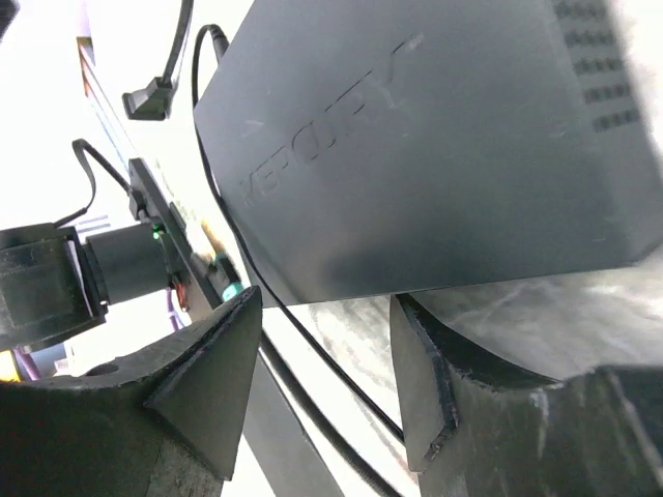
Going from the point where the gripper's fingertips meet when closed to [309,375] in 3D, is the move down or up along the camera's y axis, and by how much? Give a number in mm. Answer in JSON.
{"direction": "down", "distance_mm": 55}

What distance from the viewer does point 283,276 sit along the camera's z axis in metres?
0.17

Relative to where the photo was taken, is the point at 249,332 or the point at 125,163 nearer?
the point at 249,332

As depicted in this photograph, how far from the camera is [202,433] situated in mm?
86

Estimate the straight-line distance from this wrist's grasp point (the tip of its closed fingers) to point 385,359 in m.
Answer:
0.04

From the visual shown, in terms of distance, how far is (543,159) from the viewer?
7.0 cm

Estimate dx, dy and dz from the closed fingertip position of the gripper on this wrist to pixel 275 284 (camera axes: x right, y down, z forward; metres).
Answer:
(-0.022, -0.002, 0.026)

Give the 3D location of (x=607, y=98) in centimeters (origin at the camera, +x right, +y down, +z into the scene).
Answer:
(4.4, -2.4, 6.7)

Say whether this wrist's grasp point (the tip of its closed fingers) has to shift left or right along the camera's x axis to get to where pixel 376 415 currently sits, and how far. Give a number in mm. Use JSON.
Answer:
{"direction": "right", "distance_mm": 22}

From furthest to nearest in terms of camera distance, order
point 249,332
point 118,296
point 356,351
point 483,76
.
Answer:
point 118,296, point 356,351, point 249,332, point 483,76

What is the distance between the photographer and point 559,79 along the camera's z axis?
6.4 cm

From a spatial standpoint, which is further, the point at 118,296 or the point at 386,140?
the point at 118,296

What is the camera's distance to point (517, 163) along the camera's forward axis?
0.243 ft

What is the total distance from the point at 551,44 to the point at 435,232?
0.04 meters

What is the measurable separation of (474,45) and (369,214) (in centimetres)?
5.0

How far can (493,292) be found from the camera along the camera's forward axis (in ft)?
0.38

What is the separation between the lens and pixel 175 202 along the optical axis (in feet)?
1.15

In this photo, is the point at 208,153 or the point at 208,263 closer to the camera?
the point at 208,153

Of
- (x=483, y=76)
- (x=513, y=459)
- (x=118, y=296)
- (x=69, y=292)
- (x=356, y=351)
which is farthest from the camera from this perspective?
(x=118, y=296)

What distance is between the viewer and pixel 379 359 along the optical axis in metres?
0.17

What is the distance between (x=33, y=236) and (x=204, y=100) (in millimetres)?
203

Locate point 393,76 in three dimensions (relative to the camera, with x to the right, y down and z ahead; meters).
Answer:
(0.012, -0.038, 0.091)

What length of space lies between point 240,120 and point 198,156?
0.13 metres

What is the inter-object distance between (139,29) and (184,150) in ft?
0.32

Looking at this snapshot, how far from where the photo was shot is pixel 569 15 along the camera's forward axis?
64 millimetres

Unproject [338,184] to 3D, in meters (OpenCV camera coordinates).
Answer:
(0.000, -0.018, 0.119)

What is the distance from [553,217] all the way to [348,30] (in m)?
0.06
